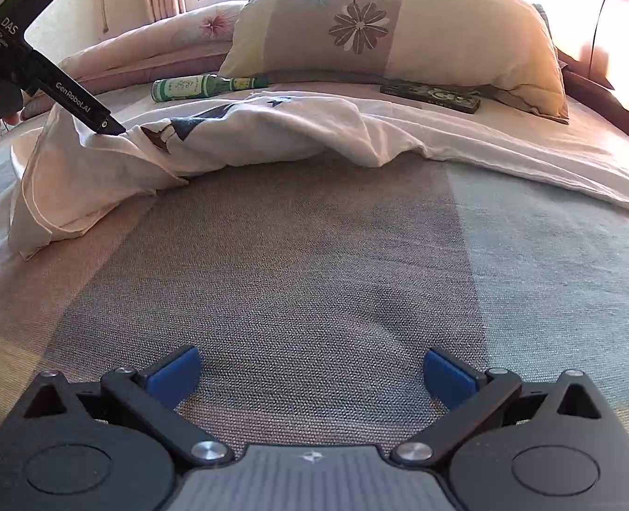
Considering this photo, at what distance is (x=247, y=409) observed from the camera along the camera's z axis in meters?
0.133

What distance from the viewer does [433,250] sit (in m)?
0.207

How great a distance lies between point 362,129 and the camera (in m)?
0.276

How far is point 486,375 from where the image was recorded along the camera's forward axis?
90mm

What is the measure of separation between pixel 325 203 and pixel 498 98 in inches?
18.93

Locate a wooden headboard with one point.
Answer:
(628, 66)

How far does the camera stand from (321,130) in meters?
0.257

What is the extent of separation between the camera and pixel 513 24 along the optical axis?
45.4 cm

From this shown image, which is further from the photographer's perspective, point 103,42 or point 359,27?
point 103,42

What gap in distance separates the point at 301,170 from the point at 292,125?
51 mm

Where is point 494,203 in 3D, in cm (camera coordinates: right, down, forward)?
(14.1, -4.2, 24.6)

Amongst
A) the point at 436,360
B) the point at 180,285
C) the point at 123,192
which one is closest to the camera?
the point at 436,360

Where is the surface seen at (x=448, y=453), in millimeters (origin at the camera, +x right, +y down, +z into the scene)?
(26, 37, 55)

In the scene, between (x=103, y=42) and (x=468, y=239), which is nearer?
(x=468, y=239)

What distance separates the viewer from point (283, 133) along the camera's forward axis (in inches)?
10.24

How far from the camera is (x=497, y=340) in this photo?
0.151 metres

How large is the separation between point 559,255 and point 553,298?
0.045 meters

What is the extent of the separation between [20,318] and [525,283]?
12.92 inches

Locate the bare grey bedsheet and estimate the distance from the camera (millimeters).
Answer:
[306, 253], 211 millimeters
